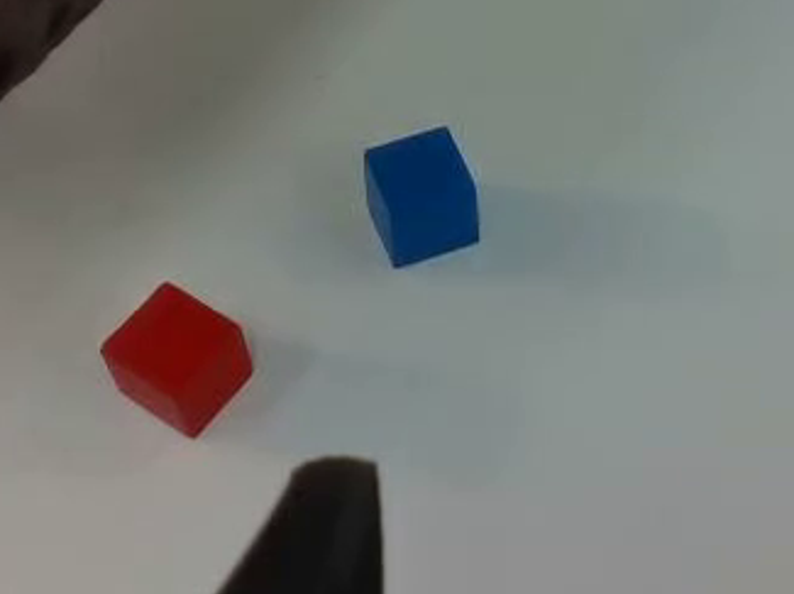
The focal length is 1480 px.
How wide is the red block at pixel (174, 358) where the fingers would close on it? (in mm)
I'd estimate 39 millimetres.
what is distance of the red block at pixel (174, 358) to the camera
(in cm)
I'd estimate 43.0 centimetres.
